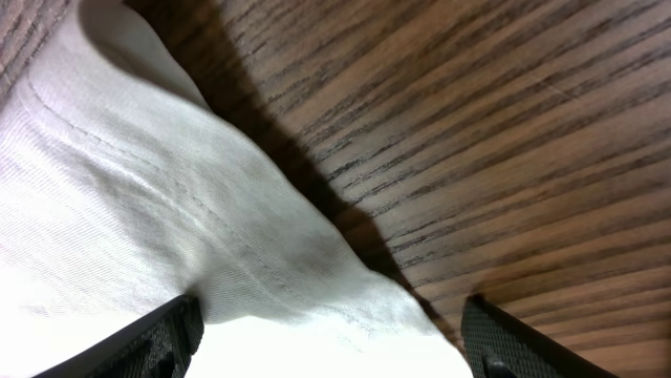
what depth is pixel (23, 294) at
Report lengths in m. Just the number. 0.106
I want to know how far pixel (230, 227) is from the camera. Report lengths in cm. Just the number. 7.7
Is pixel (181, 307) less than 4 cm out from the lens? no
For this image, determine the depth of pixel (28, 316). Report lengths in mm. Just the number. 114
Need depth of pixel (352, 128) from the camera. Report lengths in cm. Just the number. 6.5
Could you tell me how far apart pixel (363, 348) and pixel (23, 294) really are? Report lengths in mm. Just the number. 108
